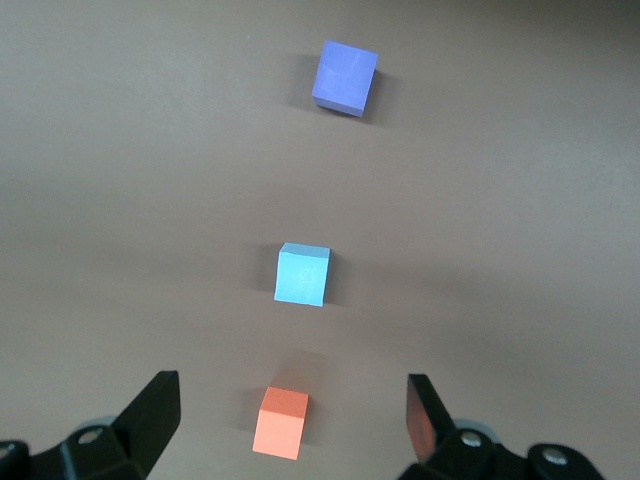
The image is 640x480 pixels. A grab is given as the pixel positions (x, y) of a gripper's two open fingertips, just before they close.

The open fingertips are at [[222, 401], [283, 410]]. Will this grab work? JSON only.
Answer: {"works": false, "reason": "finger_hits_object"}

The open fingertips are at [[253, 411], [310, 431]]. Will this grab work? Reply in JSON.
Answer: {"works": true}

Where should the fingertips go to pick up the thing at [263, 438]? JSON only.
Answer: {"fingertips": [[253, 415], [310, 426]]}

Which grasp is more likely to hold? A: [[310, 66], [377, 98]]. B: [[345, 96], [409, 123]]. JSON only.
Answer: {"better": "A", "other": "finger_hits_object"}

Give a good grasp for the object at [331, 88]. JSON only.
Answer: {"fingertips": [[310, 73], [377, 91]]}

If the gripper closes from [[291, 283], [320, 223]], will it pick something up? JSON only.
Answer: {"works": false, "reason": "finger_hits_object"}

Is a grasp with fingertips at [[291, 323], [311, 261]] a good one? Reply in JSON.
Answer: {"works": false, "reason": "finger_hits_object"}

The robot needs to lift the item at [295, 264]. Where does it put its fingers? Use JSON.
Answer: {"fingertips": [[272, 268], [334, 276]]}

